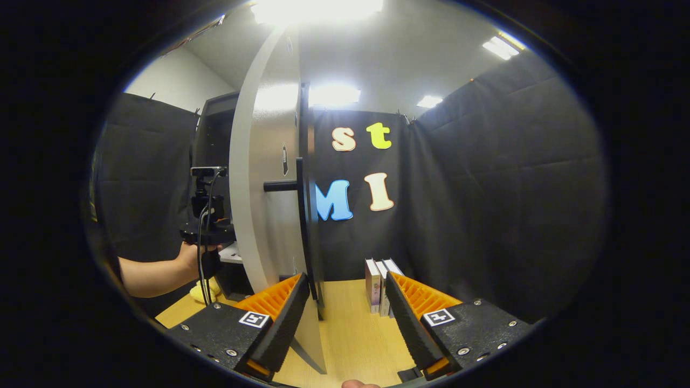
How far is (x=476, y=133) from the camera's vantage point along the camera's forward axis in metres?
0.719

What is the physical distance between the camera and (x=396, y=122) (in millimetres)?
1502

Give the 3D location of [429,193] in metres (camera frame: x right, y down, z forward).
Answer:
(0.555, -0.037, 1.047)

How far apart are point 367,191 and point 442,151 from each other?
61.1cm

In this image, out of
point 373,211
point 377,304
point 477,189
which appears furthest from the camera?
point 373,211

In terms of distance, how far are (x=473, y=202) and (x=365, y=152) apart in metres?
0.888

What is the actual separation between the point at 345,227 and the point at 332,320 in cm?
62.4

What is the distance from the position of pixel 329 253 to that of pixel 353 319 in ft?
1.644

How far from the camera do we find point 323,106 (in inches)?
61.27

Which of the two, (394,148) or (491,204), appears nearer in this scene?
(491,204)

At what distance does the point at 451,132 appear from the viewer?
924mm

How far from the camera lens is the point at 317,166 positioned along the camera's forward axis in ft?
3.959

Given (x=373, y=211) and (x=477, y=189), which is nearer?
(x=477, y=189)

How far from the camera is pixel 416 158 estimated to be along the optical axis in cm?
121.0

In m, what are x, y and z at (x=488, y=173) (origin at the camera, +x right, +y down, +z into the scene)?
(0.737, -0.146, 0.659)

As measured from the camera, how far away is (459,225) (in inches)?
32.48

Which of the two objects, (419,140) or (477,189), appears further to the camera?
(419,140)

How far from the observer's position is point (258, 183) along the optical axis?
122 millimetres

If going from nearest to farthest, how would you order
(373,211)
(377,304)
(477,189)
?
(377,304) < (477,189) < (373,211)

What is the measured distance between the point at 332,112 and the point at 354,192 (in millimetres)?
990

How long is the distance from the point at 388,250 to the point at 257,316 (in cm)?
104.7

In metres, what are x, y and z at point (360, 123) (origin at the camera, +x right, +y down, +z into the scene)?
(0.141, -0.789, 1.466)

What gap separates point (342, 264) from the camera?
3.105ft
